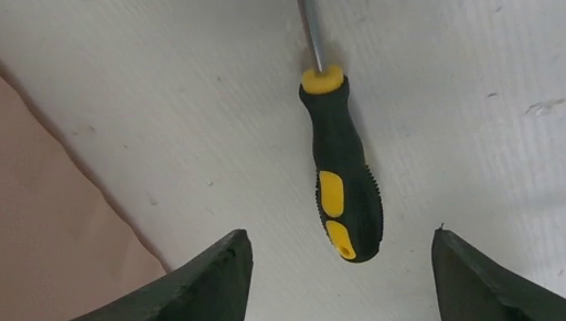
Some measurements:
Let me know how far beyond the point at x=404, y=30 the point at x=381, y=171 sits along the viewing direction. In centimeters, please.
5.0

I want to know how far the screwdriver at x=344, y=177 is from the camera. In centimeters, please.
21.1

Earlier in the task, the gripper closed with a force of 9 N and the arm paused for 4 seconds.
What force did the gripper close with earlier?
The gripper closed with a force of 9 N.

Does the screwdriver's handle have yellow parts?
Yes, the handle has yellow parts.

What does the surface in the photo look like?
It is a pale, whitish surface with some scuffs and small marks.

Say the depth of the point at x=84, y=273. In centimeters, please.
21.4

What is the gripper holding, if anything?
The gripper isn't holding anything; its fingers are open and apart.

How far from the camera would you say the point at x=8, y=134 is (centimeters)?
19.5

